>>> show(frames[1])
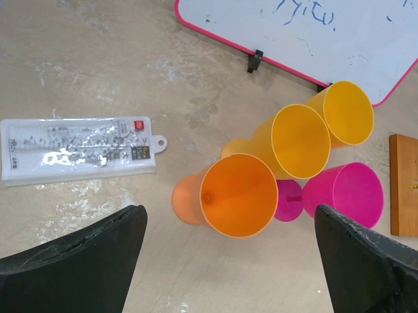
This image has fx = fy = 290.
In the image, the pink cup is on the right.
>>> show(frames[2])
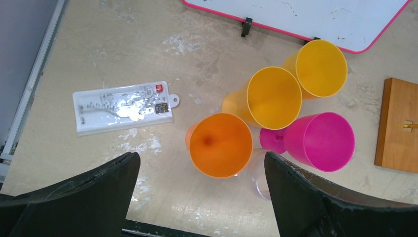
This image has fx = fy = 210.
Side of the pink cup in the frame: right.
